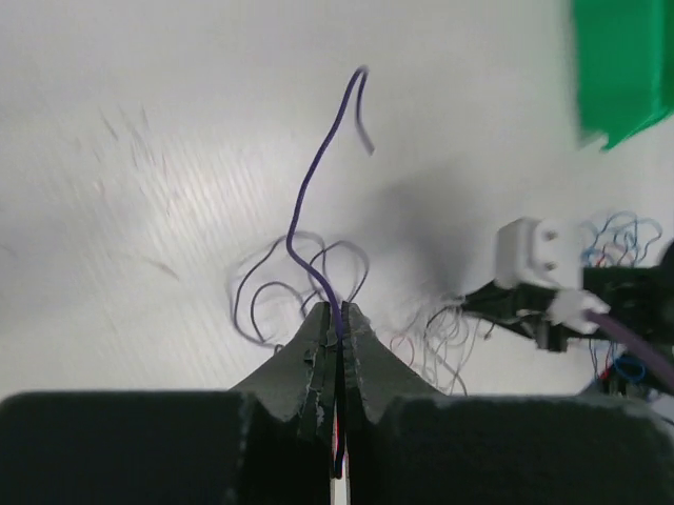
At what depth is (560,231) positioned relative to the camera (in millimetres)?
297

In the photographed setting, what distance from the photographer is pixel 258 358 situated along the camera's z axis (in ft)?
1.14

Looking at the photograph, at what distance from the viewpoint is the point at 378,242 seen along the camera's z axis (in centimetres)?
39.2

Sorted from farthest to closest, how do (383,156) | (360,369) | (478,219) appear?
1. (478,219)
2. (383,156)
3. (360,369)

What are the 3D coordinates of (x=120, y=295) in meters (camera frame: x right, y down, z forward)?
(-0.140, 0.028, 0.295)

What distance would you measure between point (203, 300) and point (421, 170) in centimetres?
21.8

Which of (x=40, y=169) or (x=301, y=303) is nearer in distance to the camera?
(x=40, y=169)

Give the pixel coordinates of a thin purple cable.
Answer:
[304, 184]

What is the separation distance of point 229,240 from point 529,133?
33.8cm

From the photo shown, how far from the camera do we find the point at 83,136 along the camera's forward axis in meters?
0.27

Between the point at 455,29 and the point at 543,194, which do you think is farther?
the point at 543,194

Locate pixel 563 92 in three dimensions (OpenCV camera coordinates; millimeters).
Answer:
(250, -177, 490)

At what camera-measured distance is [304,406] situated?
2.63 inches

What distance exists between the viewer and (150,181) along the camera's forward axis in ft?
0.96

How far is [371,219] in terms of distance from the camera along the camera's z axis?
38.4 cm

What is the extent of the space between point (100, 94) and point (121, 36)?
0.04 metres

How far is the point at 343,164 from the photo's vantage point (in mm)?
361

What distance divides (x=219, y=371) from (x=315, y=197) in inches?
5.88
